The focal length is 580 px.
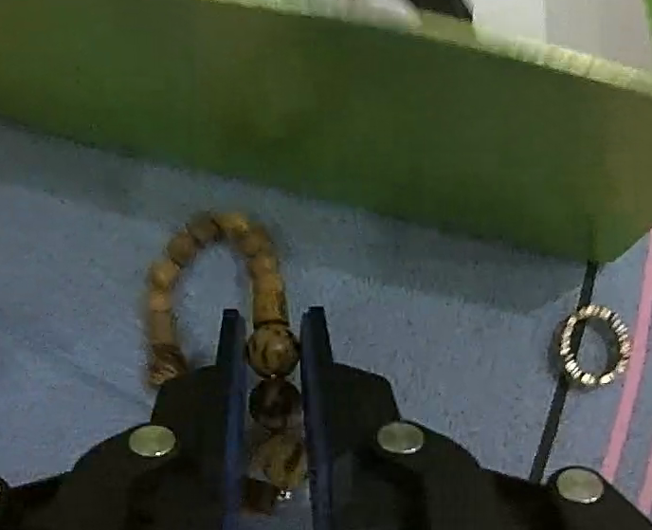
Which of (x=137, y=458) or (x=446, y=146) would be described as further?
(x=446, y=146)

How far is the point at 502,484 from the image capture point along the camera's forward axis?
0.08 metres

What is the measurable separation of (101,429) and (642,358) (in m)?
0.14

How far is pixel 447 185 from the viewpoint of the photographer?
13.6 cm

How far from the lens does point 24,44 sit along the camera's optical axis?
0.392ft

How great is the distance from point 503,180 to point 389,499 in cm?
8.0

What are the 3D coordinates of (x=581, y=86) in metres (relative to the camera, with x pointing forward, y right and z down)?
(0.095, 0.047, -0.030)

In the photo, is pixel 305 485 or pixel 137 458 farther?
pixel 305 485

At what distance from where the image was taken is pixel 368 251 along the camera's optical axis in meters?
0.15

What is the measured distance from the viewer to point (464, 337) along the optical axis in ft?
0.49

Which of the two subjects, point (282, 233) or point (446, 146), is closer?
point (446, 146)

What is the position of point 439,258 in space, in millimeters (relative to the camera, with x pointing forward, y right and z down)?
(156, 31, -1)

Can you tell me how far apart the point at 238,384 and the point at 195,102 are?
67mm

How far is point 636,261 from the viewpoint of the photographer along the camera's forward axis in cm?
15.7

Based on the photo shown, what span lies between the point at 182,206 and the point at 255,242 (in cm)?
2.7

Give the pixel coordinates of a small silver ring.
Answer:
(593, 345)

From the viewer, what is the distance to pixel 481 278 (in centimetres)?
15.4

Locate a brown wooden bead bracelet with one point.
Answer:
[190, 281]

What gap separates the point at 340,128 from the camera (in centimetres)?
12.5
